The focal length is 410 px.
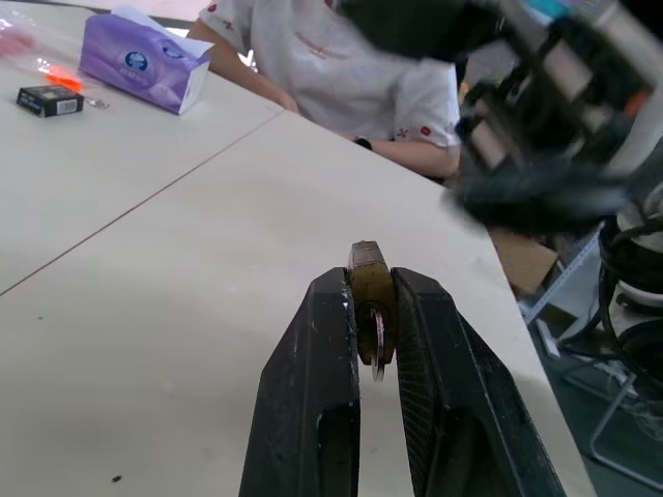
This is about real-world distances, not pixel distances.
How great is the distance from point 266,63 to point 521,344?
75.2 cm

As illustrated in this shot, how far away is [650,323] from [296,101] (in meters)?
0.754

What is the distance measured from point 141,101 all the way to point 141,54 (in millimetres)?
52

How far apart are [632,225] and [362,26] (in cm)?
21.2

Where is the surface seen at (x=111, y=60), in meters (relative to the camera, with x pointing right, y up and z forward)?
(-0.249, 0.218, 0.455)

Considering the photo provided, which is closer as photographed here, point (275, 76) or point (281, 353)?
point (281, 353)

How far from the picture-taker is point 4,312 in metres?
0.203

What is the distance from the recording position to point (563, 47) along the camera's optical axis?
0.129 meters

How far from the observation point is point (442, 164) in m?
0.842

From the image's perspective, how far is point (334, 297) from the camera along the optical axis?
8.0 centimetres

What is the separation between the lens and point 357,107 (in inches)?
33.49

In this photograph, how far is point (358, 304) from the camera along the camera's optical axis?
3.55 inches

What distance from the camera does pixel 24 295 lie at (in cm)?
21.5

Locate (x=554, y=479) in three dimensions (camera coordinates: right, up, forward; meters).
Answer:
(0.030, -0.031, 0.055)

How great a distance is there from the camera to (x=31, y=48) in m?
0.453

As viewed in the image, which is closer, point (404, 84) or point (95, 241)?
point (95, 241)

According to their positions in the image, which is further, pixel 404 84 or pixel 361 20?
pixel 404 84
